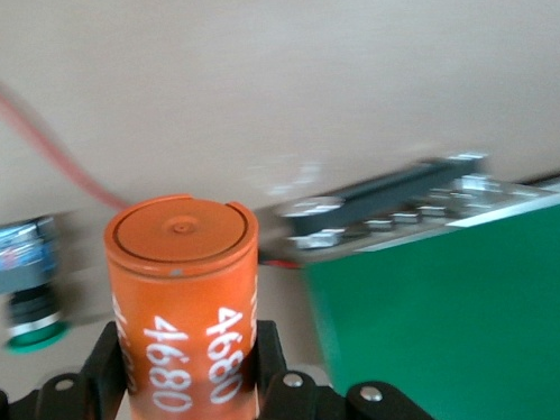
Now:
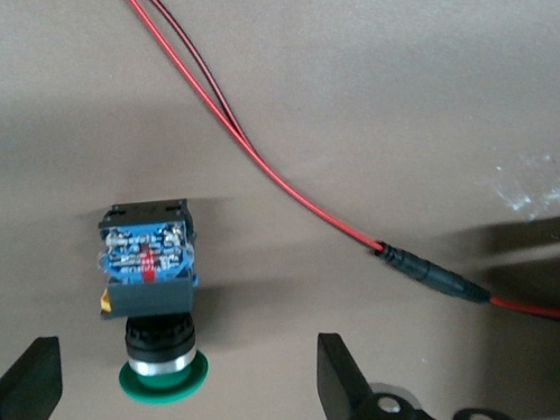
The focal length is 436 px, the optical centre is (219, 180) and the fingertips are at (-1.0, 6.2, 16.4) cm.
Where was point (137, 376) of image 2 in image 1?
[18, 337]
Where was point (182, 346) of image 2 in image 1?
[43, 310]
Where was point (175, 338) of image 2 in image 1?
[37, 305]
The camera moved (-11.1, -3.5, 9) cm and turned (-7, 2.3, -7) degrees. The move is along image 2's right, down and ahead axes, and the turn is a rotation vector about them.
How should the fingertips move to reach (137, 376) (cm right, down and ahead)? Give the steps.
Match in image 1: (18, 337)
Lens distortion: small
Corrected for the turn = (18, 337) rotated by (7, -2.3, 7) degrees = (-11, 256)
Parallax in x = -11 − 137 = -148 px
Pixels from centre = -11 − 219 = -230 px
Depth = (focal length × move right − pixels from centre × move ahead) ÷ parallax = (436 × (-11.1) − (-230) × 9) ÷ (-148) = (-4839.6 − (-2070)) ÷ (-148) = -2769.6 ÷ (-148) = 18.7 cm
Right of the camera = (x − centre x) × depth ÷ focal length = (137 − 219) × 18.7 ÷ 436 = -3.5 cm
Down from the camera = (y − centre y) × depth ÷ focal length = (376 − 180) × 18.7 ÷ 436 = 8.4 cm
Offset = (right, down, depth) − fingertips = (-3.5, 8.4, 18.7) − (-1.0, 6.2, 16.4) = (-2.5, 2.2, 2.3) cm
Between the fingers? no
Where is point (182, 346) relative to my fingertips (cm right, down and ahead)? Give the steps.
Match in image 1: (43, 310)
Lens distortion: small
Corrected for the turn = (43, 310) rotated by (7, -2.3, 7) degrees = (16, 233)
Parallax in x = 16 − 182 = -166 px
Pixels from centre = 16 − 219 = -203 px
Depth = (focal length × move right − pixels from centre × move ahead) ÷ parallax = (436 × (-11.1) − (-203) × 9) ÷ (-166) = (-4839.6 − (-1827)) ÷ (-166) = -3012.6 ÷ (-166) = 18.1 cm
Right of the camera = (x − centre x) × depth ÷ focal length = (182 − 219) × 18.1 ÷ 436 = -1.5 cm
Down from the camera = (y − centre y) × depth ÷ focal length = (346 − 180) × 18.1 ÷ 436 = 6.9 cm
Offset = (right, down, depth) − fingertips = (-1.5, 6.9, 18.1) − (-1.0, 6.2, 16.4) = (-0.5, 0.7, 1.7) cm
Between the fingers? no
